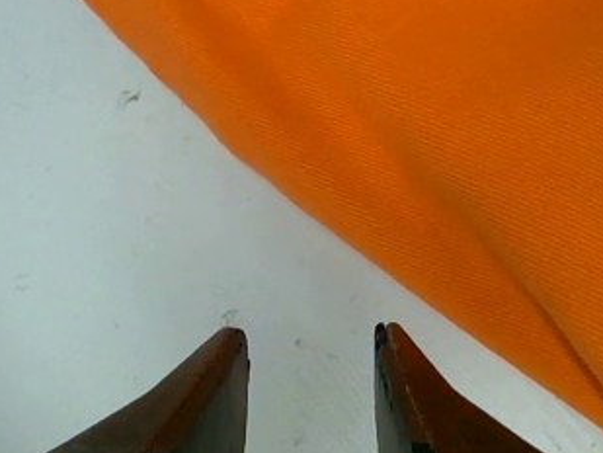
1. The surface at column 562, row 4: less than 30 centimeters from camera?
yes
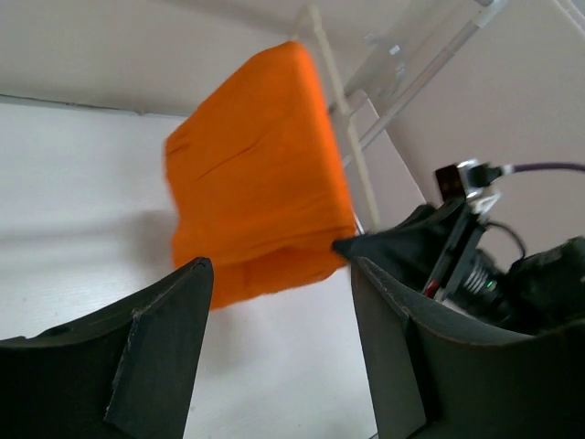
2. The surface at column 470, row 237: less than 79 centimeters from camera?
yes
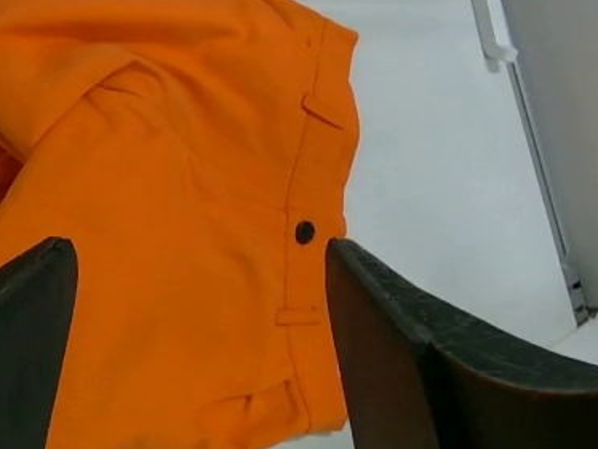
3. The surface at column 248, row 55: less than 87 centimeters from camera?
yes
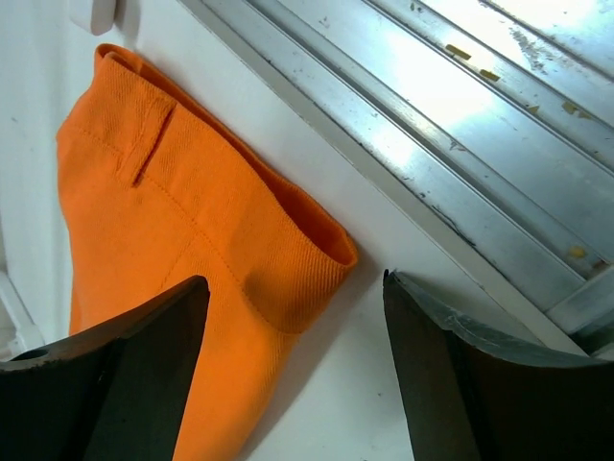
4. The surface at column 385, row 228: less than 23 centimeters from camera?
yes
